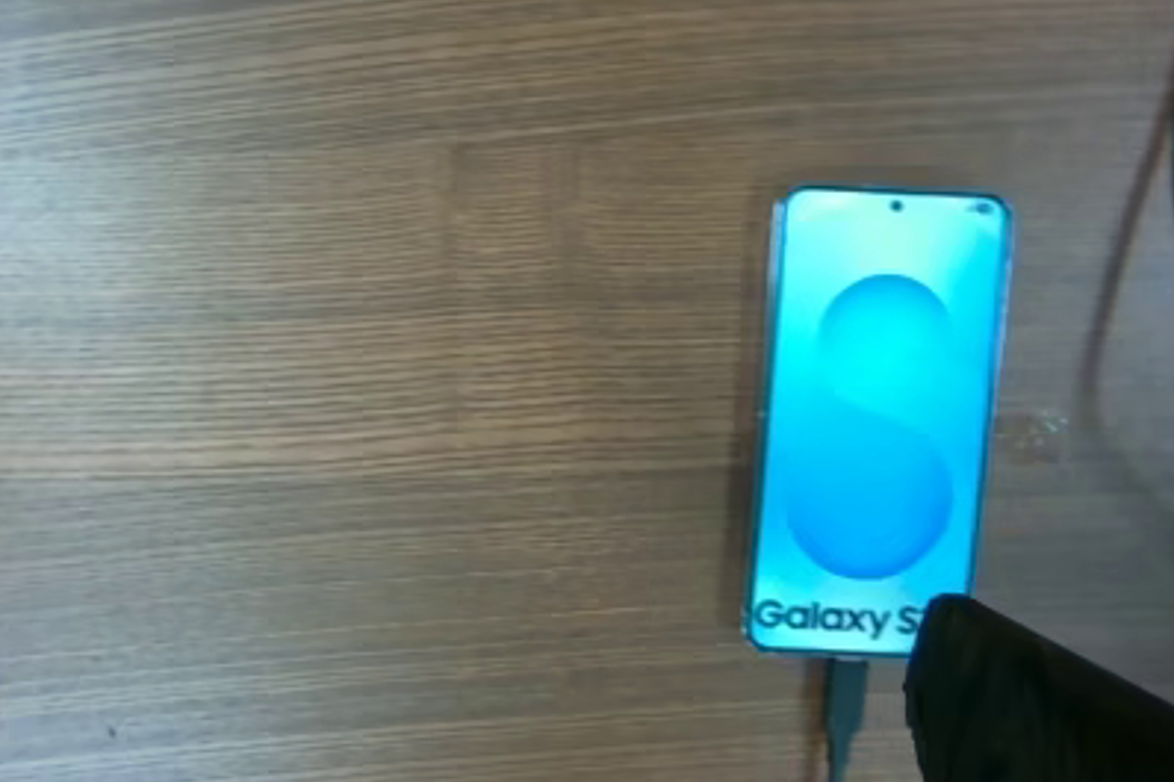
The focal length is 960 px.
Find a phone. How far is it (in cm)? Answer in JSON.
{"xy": [886, 299], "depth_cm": 28.6}
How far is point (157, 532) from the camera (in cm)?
30.1
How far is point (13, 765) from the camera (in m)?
0.309
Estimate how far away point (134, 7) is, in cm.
28.5
